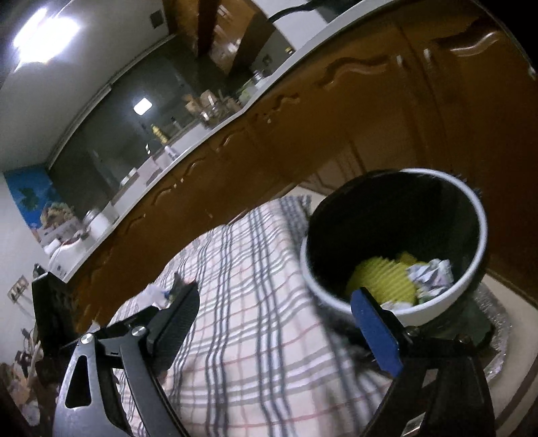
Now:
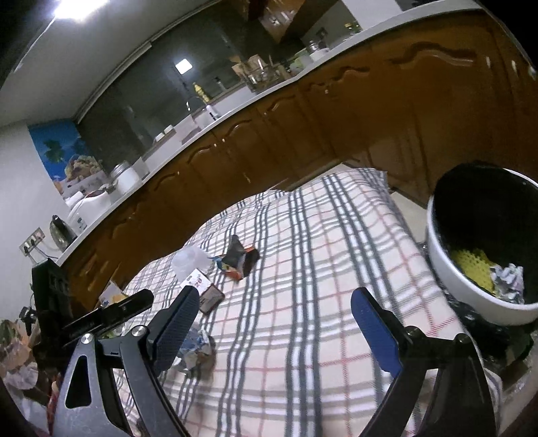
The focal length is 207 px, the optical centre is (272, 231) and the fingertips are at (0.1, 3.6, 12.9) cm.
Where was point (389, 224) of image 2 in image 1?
[282, 248]
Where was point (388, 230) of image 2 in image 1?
[281, 254]
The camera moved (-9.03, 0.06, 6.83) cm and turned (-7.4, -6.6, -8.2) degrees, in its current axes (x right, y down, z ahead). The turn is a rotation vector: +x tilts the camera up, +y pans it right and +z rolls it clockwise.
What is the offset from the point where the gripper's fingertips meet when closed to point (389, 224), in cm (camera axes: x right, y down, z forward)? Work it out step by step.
In image 1: (282, 248)
Lens distortion: too large to triangulate
Depth by eye ~ 21.4 cm
Right of the camera ~ 13.5 cm
Down from the camera ~ -0.7 cm
From the fingertips = (right, down, depth) - fingertips = (13.5, -0.7, 21.4) - (0.1, 3.6, 12.9) = (13.4, -4.3, 8.5) cm
Between the fingers? no
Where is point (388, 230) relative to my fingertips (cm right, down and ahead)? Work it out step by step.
In image 1: (281, 254)
Lens distortion: too large to triangulate
Depth by eye ~ 21.0 cm
Right of the camera ~ 13.2 cm
Down from the camera ~ -0.1 cm
From the fingertips = (right, down, depth) - fingertips = (13.2, -0.1, 21.0) - (0.1, 3.6, 12.9) = (13.1, -3.7, 8.1) cm
Between the fingers? no
